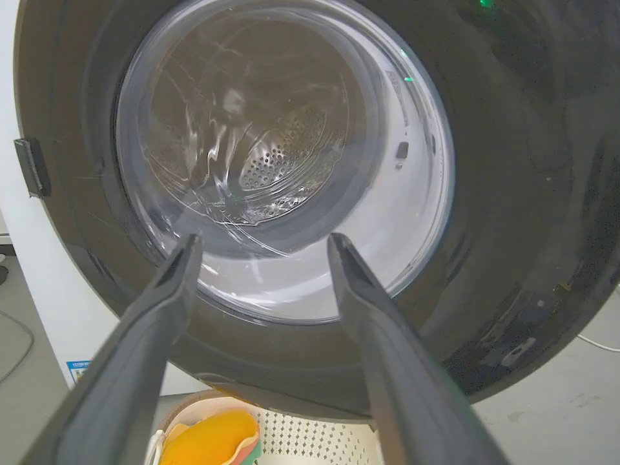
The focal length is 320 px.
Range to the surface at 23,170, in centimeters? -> 27.7 centimeters
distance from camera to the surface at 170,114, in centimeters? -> 35.0 centimeters
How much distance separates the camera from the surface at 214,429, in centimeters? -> 40.1 centimeters
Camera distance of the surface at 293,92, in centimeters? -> 38.2 centimeters
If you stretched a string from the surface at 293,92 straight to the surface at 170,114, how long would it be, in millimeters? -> 151 millimeters
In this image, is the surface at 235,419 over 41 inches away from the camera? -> No
